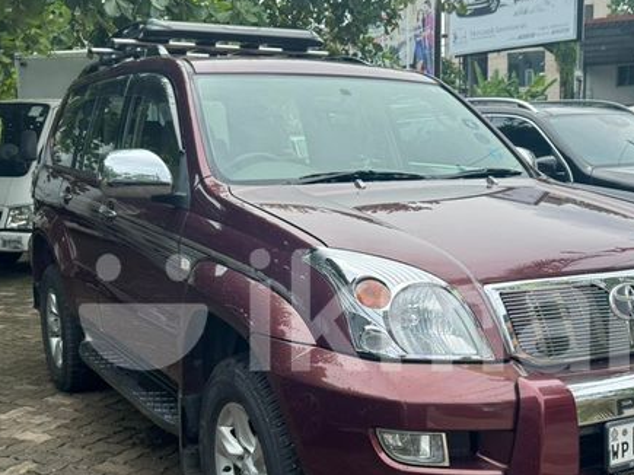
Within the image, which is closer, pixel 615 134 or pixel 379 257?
pixel 379 257

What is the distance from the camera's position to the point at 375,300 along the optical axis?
2.79 meters

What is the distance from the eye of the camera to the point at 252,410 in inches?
120

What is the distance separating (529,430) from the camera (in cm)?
263

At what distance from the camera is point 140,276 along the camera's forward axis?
4113 mm

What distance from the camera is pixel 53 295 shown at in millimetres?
5856

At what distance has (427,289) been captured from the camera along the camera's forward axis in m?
2.80

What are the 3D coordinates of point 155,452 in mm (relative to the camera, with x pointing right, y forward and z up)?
(-791, 4745, -1054)

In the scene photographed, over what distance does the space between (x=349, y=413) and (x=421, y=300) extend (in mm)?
388

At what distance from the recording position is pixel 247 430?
3.21 m

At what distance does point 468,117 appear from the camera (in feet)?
15.3

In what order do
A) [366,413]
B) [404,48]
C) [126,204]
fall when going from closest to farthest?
[366,413] < [126,204] < [404,48]

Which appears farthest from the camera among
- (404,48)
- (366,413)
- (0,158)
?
(404,48)

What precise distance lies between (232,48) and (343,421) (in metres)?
2.96

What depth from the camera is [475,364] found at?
271 cm

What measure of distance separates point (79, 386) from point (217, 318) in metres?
2.69

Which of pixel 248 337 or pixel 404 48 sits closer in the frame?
pixel 248 337

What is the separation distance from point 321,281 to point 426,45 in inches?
1233

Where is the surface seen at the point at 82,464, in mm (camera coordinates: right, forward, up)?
(-1121, 4653, -1086)

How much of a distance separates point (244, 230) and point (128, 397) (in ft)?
4.62

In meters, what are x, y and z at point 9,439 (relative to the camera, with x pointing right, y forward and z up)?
(-1.60, 5.10, -1.05)

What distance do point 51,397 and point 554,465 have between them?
3.98 metres

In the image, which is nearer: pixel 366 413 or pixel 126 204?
pixel 366 413
